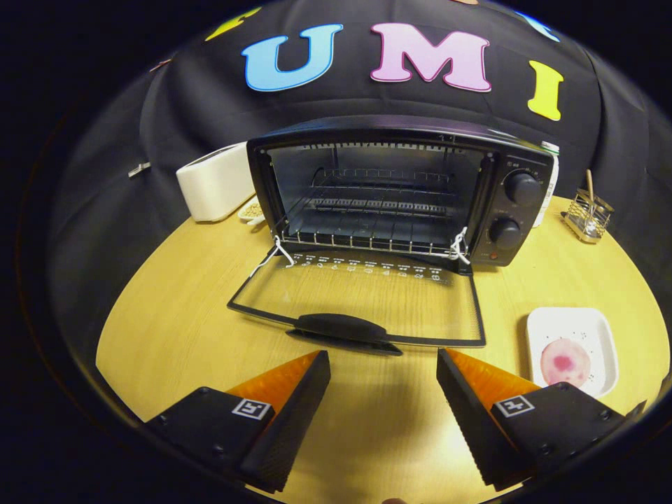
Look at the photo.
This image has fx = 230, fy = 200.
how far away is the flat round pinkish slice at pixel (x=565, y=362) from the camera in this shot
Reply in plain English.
The flat round pinkish slice at pixel (x=565, y=362) appears at a camera distance of 12.1 cm.
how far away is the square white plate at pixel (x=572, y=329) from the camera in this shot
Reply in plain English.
The square white plate at pixel (x=572, y=329) appears at a camera distance of 14.8 cm.
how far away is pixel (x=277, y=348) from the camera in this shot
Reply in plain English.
Pixel (x=277, y=348) appears at a camera distance of 23.0 cm.
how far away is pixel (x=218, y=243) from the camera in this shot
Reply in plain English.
Pixel (x=218, y=243) appears at a camera distance of 41.6 cm.
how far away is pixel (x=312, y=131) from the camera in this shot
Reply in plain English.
Pixel (x=312, y=131) appears at a camera distance of 19.4 cm.
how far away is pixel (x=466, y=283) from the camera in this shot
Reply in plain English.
Pixel (x=466, y=283) appears at a camera distance of 25.4 cm.
